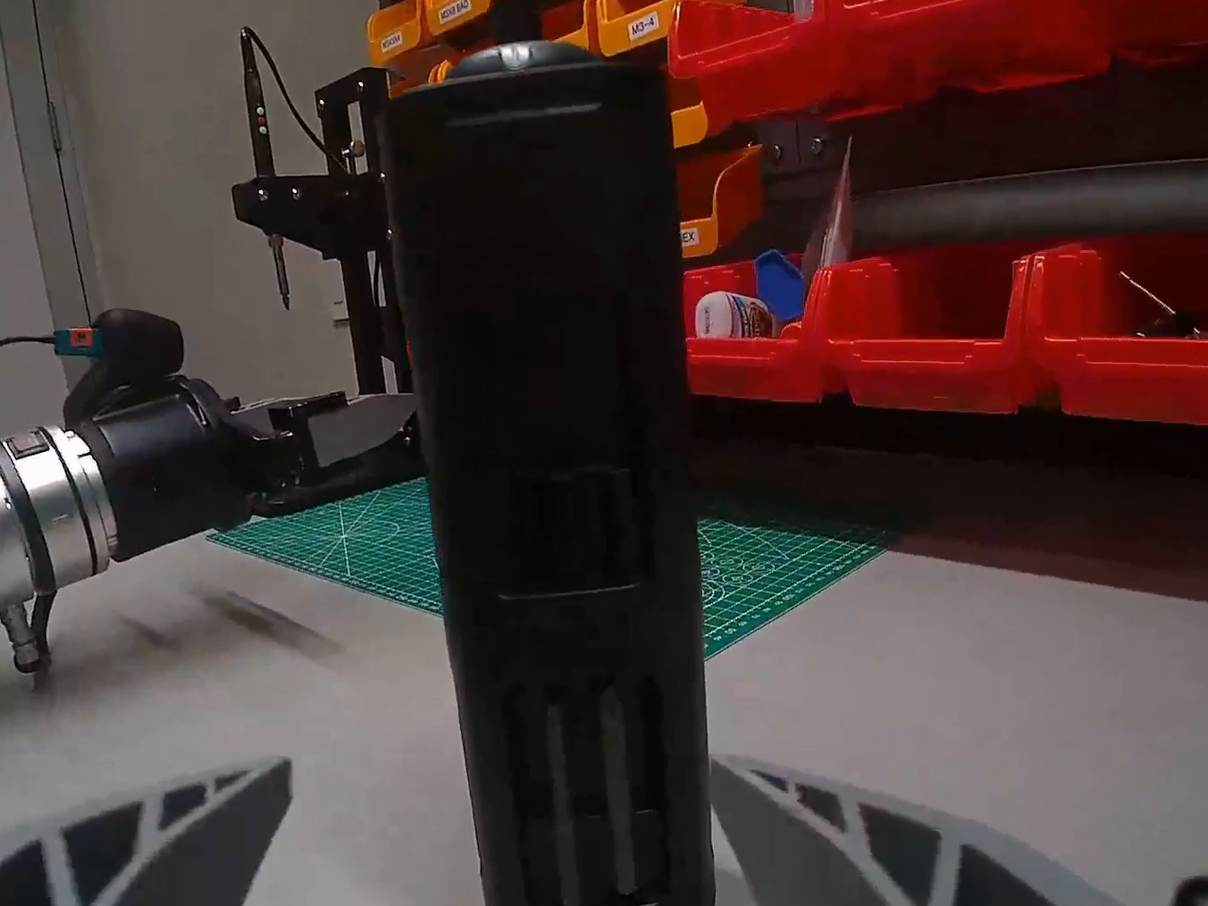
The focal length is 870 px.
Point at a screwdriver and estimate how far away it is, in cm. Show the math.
Position in the image: (549, 397)
Endpoints: (432, 535), (692, 503)
Size in pixels = √((692 - 432)² + (535 - 503)²) = 262 px
True size ≈ 5.2 cm
Depth = focal length · true size / size in pixels = 870 · 5.2 / 262 = 17.3 cm
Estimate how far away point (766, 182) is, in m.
0.632
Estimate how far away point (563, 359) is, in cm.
16.2
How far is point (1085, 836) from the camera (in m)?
0.223
